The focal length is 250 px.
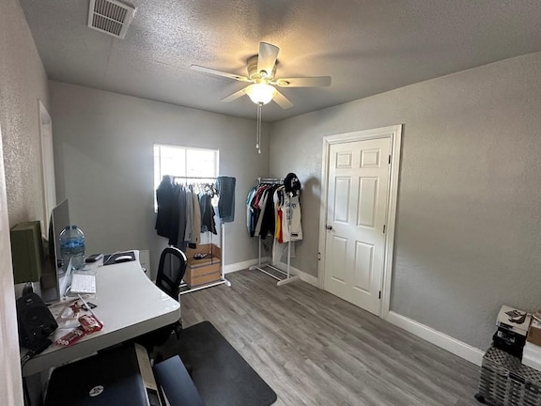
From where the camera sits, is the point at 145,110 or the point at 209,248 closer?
the point at 145,110

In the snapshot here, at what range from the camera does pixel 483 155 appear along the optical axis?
6.65 feet

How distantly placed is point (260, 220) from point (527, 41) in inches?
120

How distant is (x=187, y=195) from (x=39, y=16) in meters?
1.95

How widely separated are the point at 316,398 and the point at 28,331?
1730 millimetres

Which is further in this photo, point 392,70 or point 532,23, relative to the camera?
point 392,70

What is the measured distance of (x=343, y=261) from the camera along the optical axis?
10.4 ft

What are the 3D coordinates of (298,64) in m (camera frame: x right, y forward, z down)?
(0.22, 2.00, -1.12)

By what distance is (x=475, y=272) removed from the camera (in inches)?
82.0

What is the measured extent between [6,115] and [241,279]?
3.10m

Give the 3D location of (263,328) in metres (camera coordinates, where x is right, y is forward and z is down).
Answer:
(-0.07, 2.52, 1.27)

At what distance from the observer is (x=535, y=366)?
159 centimetres

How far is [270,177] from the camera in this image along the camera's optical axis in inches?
168

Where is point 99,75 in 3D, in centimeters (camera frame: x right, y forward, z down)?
(-162, 233, -120)

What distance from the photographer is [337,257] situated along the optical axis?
3231mm

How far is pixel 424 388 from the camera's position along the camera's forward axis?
185 centimetres

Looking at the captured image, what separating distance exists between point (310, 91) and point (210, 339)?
8.79ft

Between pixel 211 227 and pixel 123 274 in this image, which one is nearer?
pixel 123 274

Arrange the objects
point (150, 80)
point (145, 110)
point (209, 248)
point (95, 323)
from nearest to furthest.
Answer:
point (95, 323), point (150, 80), point (145, 110), point (209, 248)

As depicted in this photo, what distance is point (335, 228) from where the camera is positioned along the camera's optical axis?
3.25 metres

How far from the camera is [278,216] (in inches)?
141

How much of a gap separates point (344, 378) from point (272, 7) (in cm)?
256

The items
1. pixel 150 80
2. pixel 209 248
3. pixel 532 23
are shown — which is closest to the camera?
pixel 532 23
